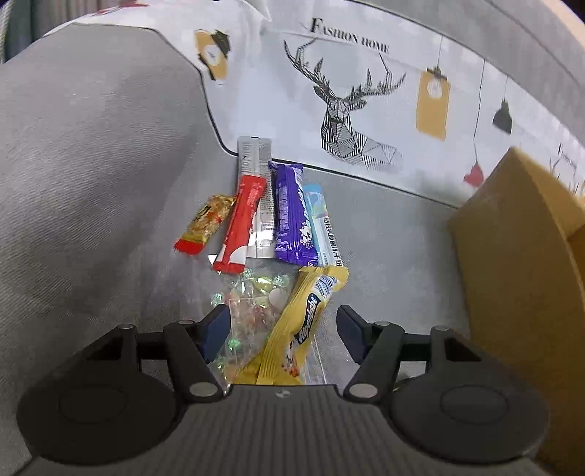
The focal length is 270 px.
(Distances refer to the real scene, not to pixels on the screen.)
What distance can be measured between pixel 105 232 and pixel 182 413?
121mm

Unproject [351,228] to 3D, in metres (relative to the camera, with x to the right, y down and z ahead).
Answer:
(0.066, -0.017, 0.268)

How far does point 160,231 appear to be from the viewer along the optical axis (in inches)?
8.15

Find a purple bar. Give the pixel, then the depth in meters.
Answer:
(293, 212), 0.235 meters

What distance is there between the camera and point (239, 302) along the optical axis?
0.203 m

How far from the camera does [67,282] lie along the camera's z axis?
9.9 centimetres

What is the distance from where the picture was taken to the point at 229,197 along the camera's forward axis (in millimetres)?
244

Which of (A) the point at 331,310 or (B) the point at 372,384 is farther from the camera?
(A) the point at 331,310

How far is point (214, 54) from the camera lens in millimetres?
213

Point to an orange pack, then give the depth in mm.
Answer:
(205, 229), 225 mm

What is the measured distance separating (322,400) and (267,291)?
0.156 metres

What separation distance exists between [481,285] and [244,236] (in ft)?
0.797

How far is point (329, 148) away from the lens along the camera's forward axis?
32.6 centimetres

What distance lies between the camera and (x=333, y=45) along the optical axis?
324 millimetres

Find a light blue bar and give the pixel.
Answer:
[323, 223]

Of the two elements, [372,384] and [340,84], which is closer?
[372,384]

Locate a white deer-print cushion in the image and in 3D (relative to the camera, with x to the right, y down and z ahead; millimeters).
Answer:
(347,110), at (88, -193, 350)

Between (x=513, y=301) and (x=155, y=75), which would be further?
(x=513, y=301)

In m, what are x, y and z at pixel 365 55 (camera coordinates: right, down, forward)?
(0.120, -0.286, 0.327)

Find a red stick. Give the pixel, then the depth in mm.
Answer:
(241, 223), 226 mm

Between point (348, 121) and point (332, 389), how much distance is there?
1.192ft

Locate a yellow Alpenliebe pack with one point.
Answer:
(303,322)

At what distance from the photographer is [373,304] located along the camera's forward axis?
8.91 inches
